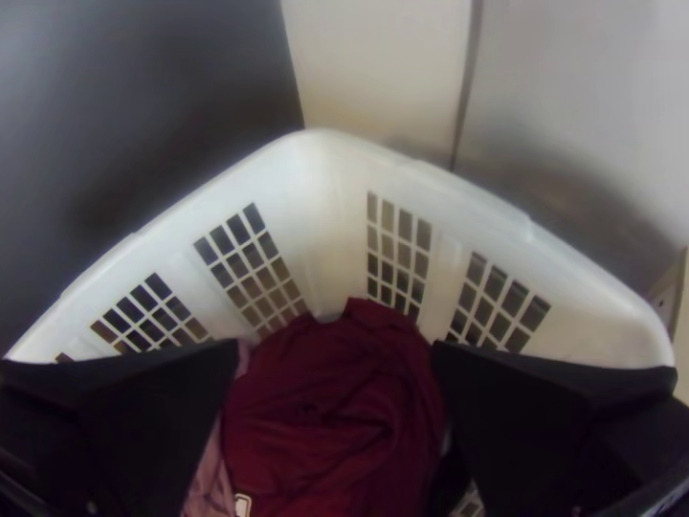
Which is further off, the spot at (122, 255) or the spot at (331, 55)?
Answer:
The spot at (331, 55)
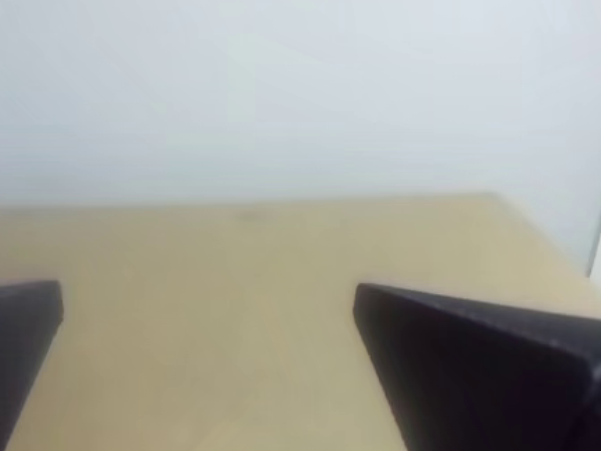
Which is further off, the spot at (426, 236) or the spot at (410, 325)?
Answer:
The spot at (426, 236)
